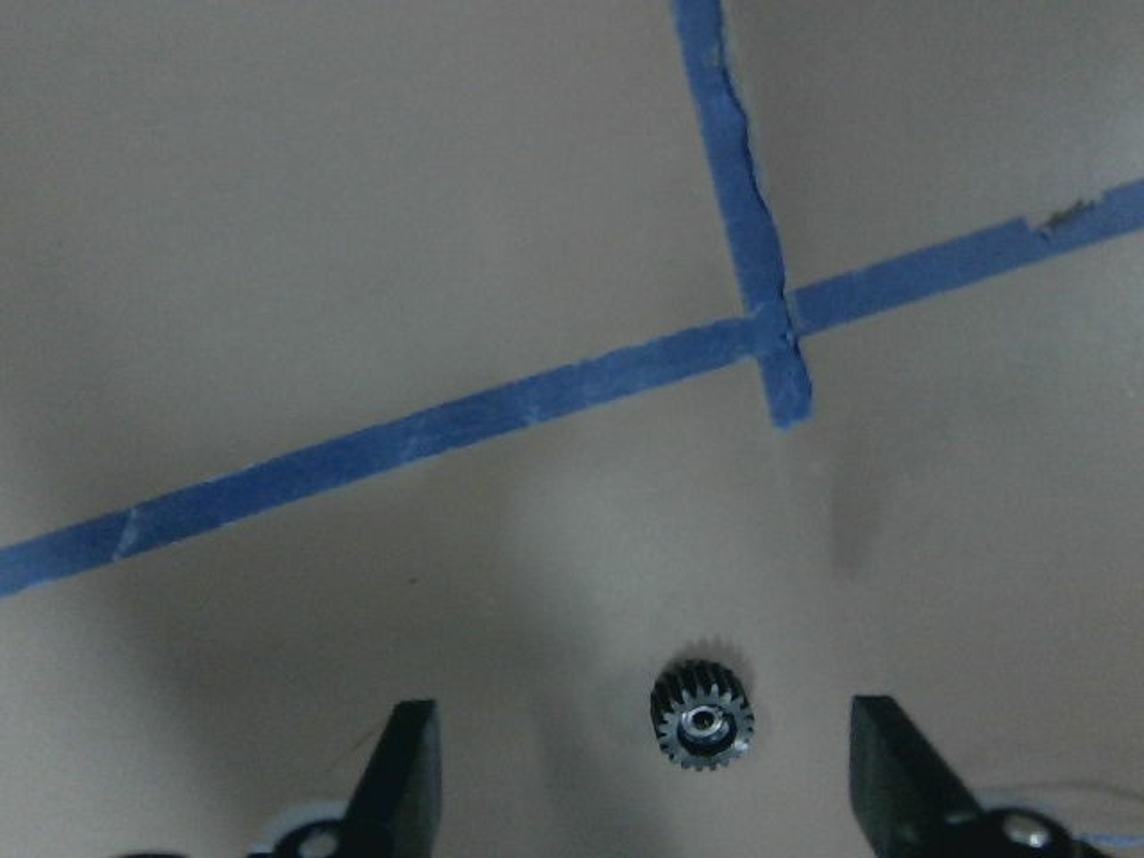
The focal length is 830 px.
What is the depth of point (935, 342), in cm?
17.3
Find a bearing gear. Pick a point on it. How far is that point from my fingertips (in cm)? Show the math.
Where the fingertips would meet: at (641, 729), depth ~ 16.0 cm
Bearing gear: at (701, 710), depth ~ 18.5 cm
Ahead = object depth - fingertip depth = 18.5 - 16.0 = 2.5 cm
Right of the fingertips ~ 1.5 cm
Down from the fingertips ~ 0.5 cm
Straight-line distance = sqrt(ahead**2 + right**2 + down**2) = sqrt(2.5**2 + 1.5**2 + 0.5**2) = 3.0 cm
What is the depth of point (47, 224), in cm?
15.6
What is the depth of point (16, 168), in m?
0.15
